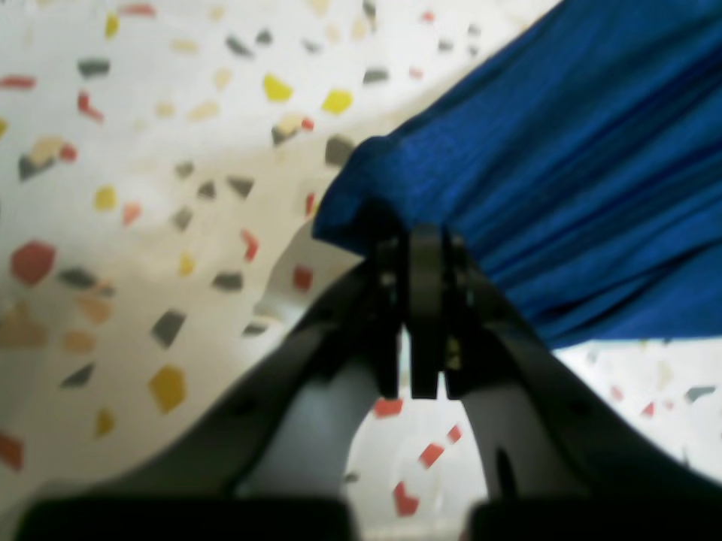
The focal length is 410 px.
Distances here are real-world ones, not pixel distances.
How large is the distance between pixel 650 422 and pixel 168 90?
0.844 ft

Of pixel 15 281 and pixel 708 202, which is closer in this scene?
pixel 15 281

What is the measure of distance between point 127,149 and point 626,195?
0.700ft

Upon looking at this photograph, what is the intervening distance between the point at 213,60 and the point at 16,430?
0.148 metres

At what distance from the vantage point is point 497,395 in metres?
0.077

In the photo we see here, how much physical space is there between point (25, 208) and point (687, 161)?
28.4cm

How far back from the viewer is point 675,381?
18.5 cm

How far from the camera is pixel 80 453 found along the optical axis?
0.145m

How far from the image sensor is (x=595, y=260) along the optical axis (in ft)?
0.569

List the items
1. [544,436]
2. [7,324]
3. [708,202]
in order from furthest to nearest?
[708,202], [7,324], [544,436]

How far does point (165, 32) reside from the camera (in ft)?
0.570

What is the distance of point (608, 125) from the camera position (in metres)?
0.182

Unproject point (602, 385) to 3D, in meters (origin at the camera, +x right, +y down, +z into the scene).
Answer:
(0.114, 0.055, 0.178)

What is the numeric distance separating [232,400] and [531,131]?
16.8 cm

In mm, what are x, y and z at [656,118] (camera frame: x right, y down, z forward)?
(150, -78, 189)

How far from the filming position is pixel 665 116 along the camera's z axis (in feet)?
0.622

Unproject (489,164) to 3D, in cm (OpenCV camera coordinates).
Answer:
(5.6, -4.6, 17.4)

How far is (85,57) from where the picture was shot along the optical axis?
0.168 meters

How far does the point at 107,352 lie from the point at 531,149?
0.183 meters

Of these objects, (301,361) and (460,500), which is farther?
(460,500)

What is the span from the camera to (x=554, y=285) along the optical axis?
0.563 ft

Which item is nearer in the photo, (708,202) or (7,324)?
(7,324)

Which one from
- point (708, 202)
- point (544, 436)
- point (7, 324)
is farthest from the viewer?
point (708, 202)
